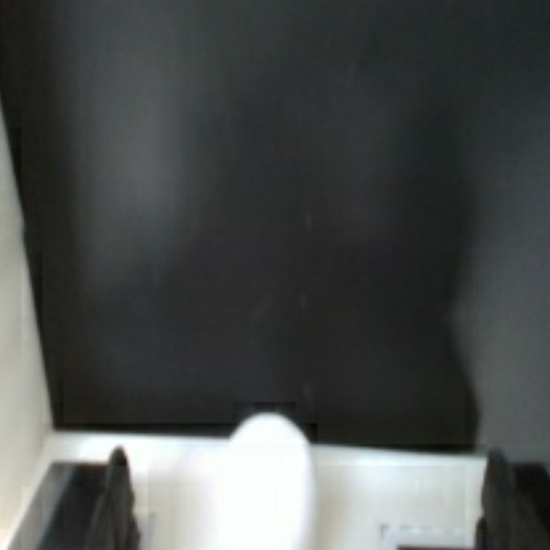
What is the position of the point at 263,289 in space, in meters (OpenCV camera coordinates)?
(-0.003, 0.002, 0.100)

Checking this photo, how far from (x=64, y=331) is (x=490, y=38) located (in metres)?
0.10

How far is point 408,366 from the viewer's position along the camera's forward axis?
104mm

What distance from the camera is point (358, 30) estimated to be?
0.271 ft

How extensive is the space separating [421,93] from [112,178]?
0.07 m

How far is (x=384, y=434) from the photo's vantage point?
0.11 m

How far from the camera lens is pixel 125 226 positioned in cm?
9.6

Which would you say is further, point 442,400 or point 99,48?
point 442,400

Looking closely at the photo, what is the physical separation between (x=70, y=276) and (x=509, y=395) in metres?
0.11

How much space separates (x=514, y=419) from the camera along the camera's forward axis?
0.355 ft

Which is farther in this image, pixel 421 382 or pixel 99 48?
pixel 421 382

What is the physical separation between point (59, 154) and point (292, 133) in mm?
51

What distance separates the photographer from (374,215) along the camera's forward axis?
9.3 centimetres

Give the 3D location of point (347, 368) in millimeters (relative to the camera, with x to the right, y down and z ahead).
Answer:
(18, 13, 105)

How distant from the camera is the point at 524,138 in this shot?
87 millimetres

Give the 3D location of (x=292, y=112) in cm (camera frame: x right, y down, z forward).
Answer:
(0.4, -1.9, 8.8)

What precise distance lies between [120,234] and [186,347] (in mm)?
22

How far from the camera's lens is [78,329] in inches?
4.10

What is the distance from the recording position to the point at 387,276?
0.321ft

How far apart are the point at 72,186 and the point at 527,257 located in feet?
0.34
